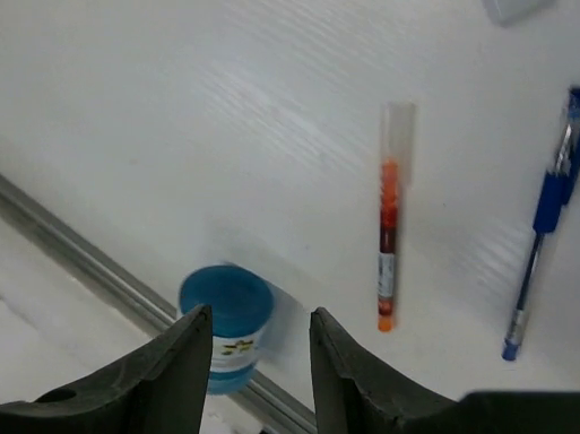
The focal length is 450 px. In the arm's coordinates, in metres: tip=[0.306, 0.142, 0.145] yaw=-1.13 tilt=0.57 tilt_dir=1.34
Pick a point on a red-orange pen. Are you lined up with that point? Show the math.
Red-orange pen: at (390, 233)
Spot straight below the gripper: (372, 188)
Gap right in the image ≈ 0.015 m
Gap up in the image ≈ -0.022 m
Image right, in the arm's axes = (cos(yaw), sin(yaw)) = (cos(-1.13), sin(-1.13)) = (0.427, -0.904)
Image up, in the arm's axes = (-sin(yaw), cos(yaw)) = (0.904, 0.427)
Move = gap right * image right + gap up * image up = 0.015 * (0.427, -0.904) + (-0.022) * (0.904, 0.427) = (-0.013, -0.023) m
Goal = tip + move = (0.306, 0.142) + (-0.013, -0.023) = (0.293, 0.119) m
Distance to move = sqrt((-0.013)^2 + (-0.023)^2) = 0.026 m
Lined up (within 0.02 m)? 0.026 >= 0.02, so no
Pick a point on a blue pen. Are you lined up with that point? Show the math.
Blue pen: at (546, 223)
Spot straight below the gripper: (372, 188)
Gap right in the image ≈ 0.088 m
Gap up in the image ≈ 0.001 m
Image right, in the arm's axes = (cos(yaw), sin(yaw)) = (cos(-1.13), sin(-1.13)) = (0.427, -0.904)
Image up, in the arm's axes = (-sin(yaw), cos(yaw)) = (0.904, 0.427)
Move = gap right * image right + gap up * image up = 0.088 * (0.427, -0.904) + 0.001 * (0.904, 0.427) = (0.038, -0.079) m
Goal = tip + move = (0.306, 0.142) + (0.038, -0.079) = (0.344, 0.063) m
Distance to move = sqrt(0.038^2 + (-0.079)^2) = 0.088 m
Lined up (within 0.02 m)? 0.088 >= 0.02, so no
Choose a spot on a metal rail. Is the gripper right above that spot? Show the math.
Metal rail: at (76, 257)
Spot straight below the gripper: (372, 188)
Gap right in the image ≈ -0.279 m
Gap up in the image ≈ -0.120 m
Image right, in the arm's axes = (cos(yaw), sin(yaw)) = (cos(-1.13), sin(-1.13)) = (0.427, -0.904)
Image up, in the arm's axes = (-sin(yaw), cos(yaw)) = (0.904, 0.427)
Move = gap right * image right + gap up * image up = -0.279 * (0.427, -0.904) + (-0.120) * (0.904, 0.427) = (-0.228, 0.201) m
Goal = tip + move = (0.306, 0.142) + (-0.228, 0.201) = (0.078, 0.343) m
Distance to move = sqrt((-0.228)^2 + 0.201^2) = 0.304 m
Lined up (within 0.02 m)? 0.304 >= 0.02, so no
